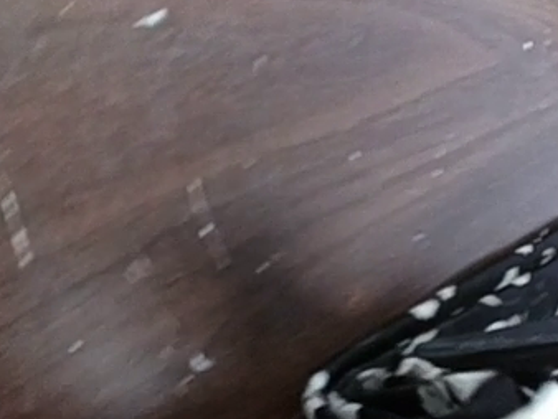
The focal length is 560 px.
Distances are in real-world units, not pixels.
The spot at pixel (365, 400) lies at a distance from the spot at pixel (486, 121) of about 4.6 in.
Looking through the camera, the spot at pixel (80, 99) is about 3.9 in away.
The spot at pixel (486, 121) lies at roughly 7.0 in from the camera.
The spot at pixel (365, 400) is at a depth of 3.8 in.
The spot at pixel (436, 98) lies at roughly 6.4 in from the camera.
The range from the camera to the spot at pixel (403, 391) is 3.5 in.
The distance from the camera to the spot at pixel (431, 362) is 4.8 in.
